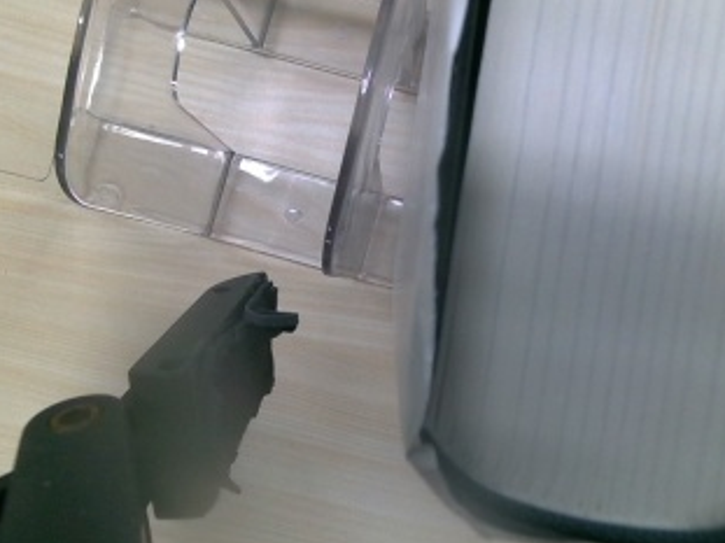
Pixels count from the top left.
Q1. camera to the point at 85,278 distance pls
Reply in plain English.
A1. 0.278 metres or so.

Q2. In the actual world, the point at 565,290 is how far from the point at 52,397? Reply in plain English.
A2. They're about 0.296 metres apart.

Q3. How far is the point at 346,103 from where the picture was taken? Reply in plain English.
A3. Its depth is about 0.264 metres.

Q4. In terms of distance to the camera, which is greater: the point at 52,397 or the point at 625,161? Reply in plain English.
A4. The point at 52,397 is farther.

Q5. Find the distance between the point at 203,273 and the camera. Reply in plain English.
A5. Around 0.272 metres.

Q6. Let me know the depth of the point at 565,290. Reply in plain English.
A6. Maybe 0.065 metres.

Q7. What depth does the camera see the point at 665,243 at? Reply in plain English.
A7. That's 0.062 metres.

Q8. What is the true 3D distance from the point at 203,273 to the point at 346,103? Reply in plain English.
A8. 0.116 metres or so.

